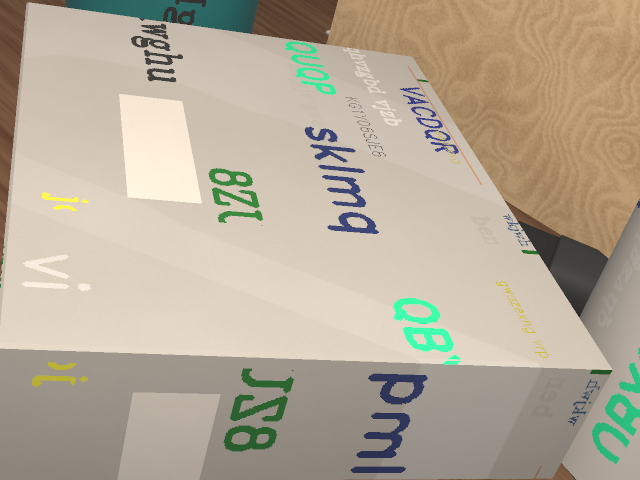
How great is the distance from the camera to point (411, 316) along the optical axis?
224 millimetres

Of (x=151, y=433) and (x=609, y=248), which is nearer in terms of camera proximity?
(x=151, y=433)

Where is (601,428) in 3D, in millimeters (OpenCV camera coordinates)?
(70, 47, 234)

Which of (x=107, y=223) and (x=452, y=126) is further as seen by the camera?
(x=452, y=126)

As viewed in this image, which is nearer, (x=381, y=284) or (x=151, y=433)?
(x=151, y=433)

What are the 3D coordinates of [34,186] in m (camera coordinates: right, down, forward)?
(-0.070, -0.013, 0.231)

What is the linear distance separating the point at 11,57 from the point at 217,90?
117 millimetres

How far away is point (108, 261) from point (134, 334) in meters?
0.025

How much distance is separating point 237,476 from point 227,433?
0.015 metres

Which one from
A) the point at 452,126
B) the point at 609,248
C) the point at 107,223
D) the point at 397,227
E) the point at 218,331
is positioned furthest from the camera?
the point at 609,248

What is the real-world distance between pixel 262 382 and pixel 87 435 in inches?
1.55

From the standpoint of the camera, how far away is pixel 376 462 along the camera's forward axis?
23.0 cm

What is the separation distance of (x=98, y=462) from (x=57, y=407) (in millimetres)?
20

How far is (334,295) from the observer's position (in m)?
0.224

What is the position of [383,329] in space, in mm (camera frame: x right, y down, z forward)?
(15, 21, 218)

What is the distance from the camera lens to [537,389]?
22.6 centimetres

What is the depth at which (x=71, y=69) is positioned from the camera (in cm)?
28.5

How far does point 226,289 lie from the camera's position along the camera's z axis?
0.708 feet

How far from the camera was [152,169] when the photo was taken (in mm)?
250

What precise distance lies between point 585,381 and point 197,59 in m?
0.163

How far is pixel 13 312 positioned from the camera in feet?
0.633

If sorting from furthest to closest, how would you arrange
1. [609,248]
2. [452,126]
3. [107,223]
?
[609,248], [452,126], [107,223]

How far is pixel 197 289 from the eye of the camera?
0.700 feet
